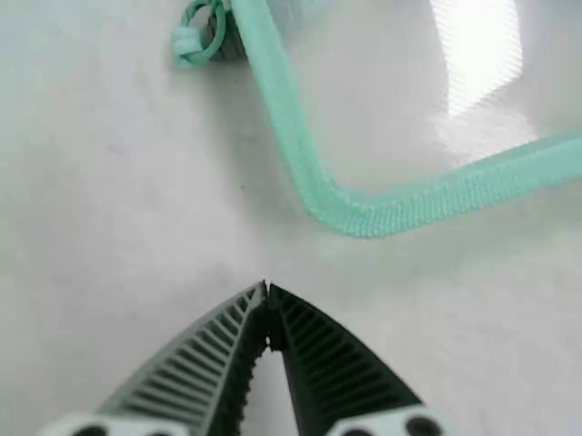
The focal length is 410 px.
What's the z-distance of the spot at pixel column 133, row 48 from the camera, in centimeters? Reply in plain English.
The distance between the lens and the spot at pixel column 133, row 48 is 19.2 centimeters.
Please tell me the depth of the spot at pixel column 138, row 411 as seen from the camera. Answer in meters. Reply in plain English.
The z-distance from the camera to the spot at pixel column 138, row 411 is 0.082 meters.
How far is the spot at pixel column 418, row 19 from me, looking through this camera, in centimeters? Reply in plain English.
The spot at pixel column 418, row 19 sits 17.9 centimeters from the camera.
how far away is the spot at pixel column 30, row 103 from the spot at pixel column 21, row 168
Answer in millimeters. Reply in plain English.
The distance of the spot at pixel column 21, row 168 from the spot at pixel column 30, row 103 is about 32 millimeters.
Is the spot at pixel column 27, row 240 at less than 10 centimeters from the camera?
No
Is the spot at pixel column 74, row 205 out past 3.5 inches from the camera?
Yes
